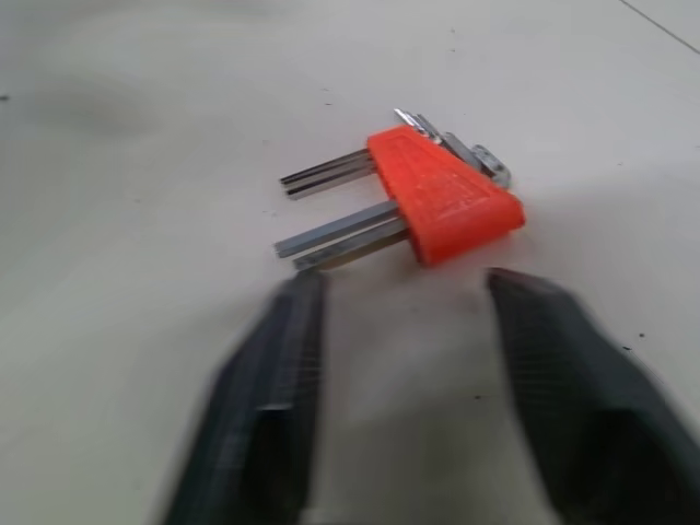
Operator: I'd like the distance from the camera to pixel (x=455, y=131).
Robot: 0.134 m
Operator: How far does the camera sit from the holder seen at (x=443, y=197)?
Robot: 0.108 m
Operator: How far away does pixel (x=351, y=196) sit from the point where this was shot?
Robot: 0.123 m
